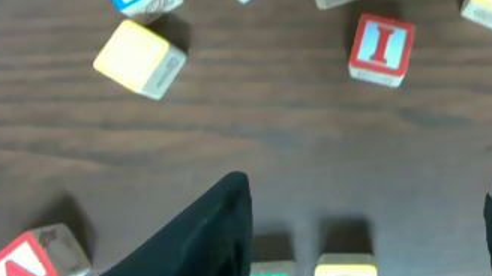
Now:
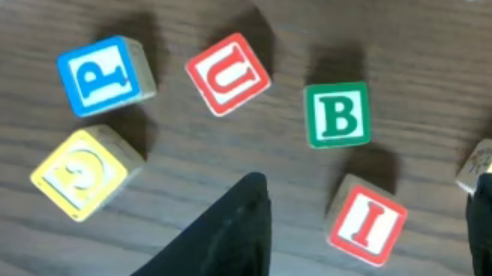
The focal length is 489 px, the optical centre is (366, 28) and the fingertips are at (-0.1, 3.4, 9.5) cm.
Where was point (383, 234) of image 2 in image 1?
[397, 50]
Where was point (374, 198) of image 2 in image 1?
[381, 22]
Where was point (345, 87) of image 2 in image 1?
out of view
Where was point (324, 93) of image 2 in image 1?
out of view
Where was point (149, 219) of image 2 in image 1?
[199, 103]
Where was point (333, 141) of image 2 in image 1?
out of view
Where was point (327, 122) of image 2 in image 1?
out of view
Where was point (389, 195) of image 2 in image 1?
[395, 20]
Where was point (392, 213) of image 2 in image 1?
[401, 31]
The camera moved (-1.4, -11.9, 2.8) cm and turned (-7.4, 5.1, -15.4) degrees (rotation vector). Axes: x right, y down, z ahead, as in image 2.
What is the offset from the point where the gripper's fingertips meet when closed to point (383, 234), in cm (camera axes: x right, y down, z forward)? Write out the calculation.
Match in image 1: (397, 50)
Lens distortion: small
Corrected for the turn = (397, 50) rotated by (7.4, -5.1, 15.4) degrees = (355, -11)
Disparity in y = -11 - 234 = -245 px
Pixels from centre = -11 - 28 = -39 px
Depth = (focal length · move down - pixels from centre · move ahead) / disparity = (489 · (-11.9) - (-39) · 2.8) / (-245) = (-5819.1 - (-109.2)) / (-245) = -5709.9 / (-245) = 23.3 cm
Right of the camera = (x - centre x) · depth / focal length = (383 - 366) · 23.3 / 489 = 0.8 cm
Down from the camera = (y - centre y) · depth / focal length = (234 - 28) · 23.3 / 489 = 9.8 cm
From the fingertips = (right, down, depth) - fingertips = (0.8, 9.8, 23.3) - (-0.1, 3.4, 9.5) = (0.9, 6.4, 13.8) cm
Would the fingertips close on that exact spot? no
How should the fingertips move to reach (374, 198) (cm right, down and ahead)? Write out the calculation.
Match in image 1: (381, 22)
Lens distortion: small
Corrected for the turn = (381, 22) rotated by (7.4, -5.1, 15.4) degrees = (347, -43)
Disparity in y = -43 - 198 = -241 px
Pixels from centre = -43 - 28 = -71 px
Depth = (focal length · move down - pixels from centre · move ahead) / disparity = (489 · (-11.9) - (-71) · 2.8) / (-241) = (-5819.1 - (-198.8)) / (-241) = -5620.3 / (-241) = 23.3 cm
Right of the camera = (x - centre x) · depth / focal length = (374 - 366) · 23.3 / 489 = 0.4 cm
Down from the camera = (y - centre y) · depth / focal length = (198 - 28) · 23.3 / 489 = 8.1 cm
From the fingertips = (right, down, depth) - fingertips = (0.4, 8.1, 23.3) - (-0.1, 3.4, 9.5) = (0.5, 4.7, 13.8) cm
Would the fingertips close on that exact spot? no
